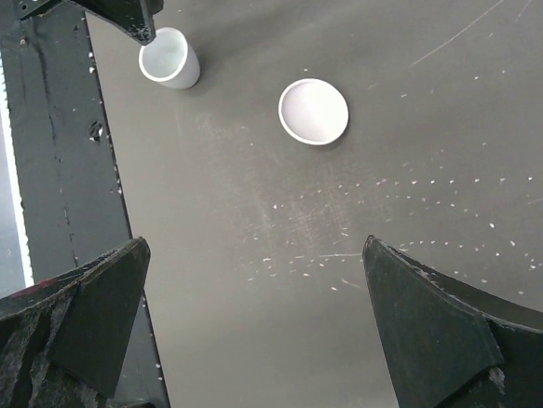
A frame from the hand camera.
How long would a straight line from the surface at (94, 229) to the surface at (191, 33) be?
20.1 centimetres
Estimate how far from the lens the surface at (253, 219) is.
28.9 centimetres
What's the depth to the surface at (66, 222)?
34.1 centimetres
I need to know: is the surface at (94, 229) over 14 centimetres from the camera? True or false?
true
